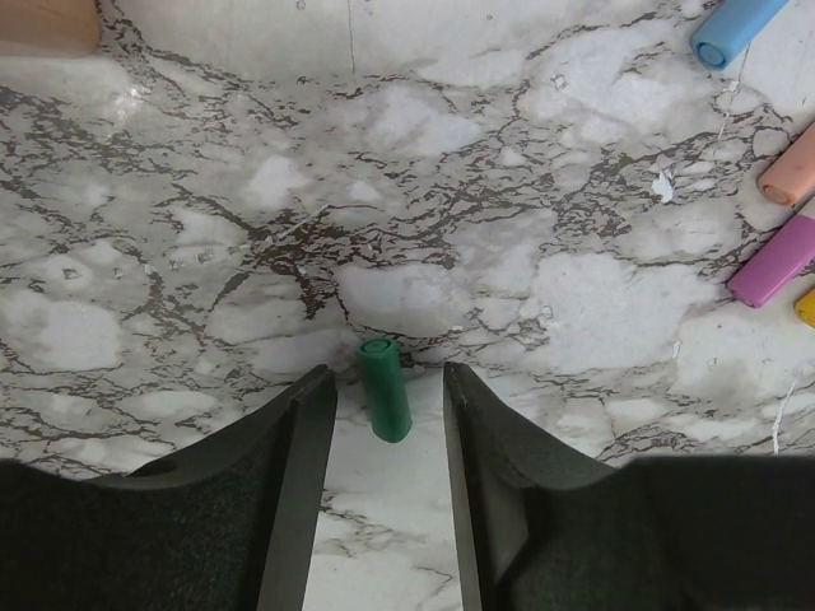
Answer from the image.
**Question:** Euclidean distance, fingertips → the blue cap seen at (734, 24)?
[A] 257 millimetres
[B] 92 millimetres
[C] 183 millimetres
[D] 130 millimetres
**Answer:** [D] 130 millimetres

**Question:** Estimate the straight-line distance from the gripper tips to the pink cap seen at (787, 253).
[A] 257 millimetres
[B] 130 millimetres
**Answer:** [B] 130 millimetres

